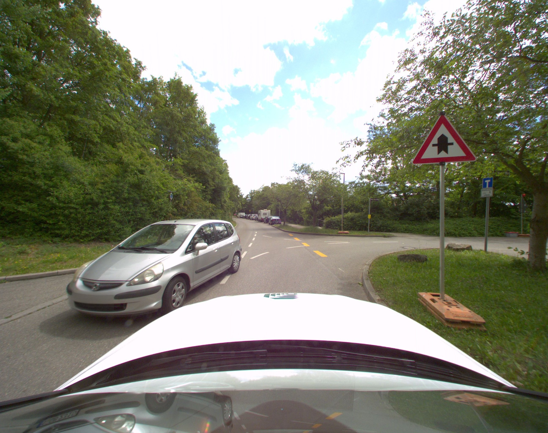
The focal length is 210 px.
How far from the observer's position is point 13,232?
6.58 meters

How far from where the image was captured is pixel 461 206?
17.6m

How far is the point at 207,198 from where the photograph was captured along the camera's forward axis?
19.1 meters

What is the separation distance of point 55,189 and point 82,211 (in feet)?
3.17

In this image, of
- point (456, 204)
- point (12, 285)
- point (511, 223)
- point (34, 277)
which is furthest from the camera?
point (456, 204)

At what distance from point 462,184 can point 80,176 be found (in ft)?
77.2

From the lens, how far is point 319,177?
1826 centimetres

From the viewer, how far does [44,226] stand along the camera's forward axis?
6758mm

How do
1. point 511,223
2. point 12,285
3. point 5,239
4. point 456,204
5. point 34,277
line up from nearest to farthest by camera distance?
point 12,285
point 34,277
point 5,239
point 511,223
point 456,204

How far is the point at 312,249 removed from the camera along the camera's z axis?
378 inches

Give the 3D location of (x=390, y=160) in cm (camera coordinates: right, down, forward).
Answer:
(334, -159, 605)

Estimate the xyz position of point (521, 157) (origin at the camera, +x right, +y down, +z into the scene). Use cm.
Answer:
(708, -166, 595)

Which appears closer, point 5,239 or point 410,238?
point 5,239

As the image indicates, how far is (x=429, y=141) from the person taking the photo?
10.4 ft

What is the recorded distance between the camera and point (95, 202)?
748 cm

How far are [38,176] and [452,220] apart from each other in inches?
897

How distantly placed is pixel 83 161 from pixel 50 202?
2.59 meters

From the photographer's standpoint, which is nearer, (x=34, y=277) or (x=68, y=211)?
(x=34, y=277)

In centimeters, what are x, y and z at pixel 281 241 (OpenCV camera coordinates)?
(25, 164, 1281)

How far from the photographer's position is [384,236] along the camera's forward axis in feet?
49.9

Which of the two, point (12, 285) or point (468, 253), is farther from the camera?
point (468, 253)

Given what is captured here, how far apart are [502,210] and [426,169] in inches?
676

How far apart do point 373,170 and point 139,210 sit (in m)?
9.61
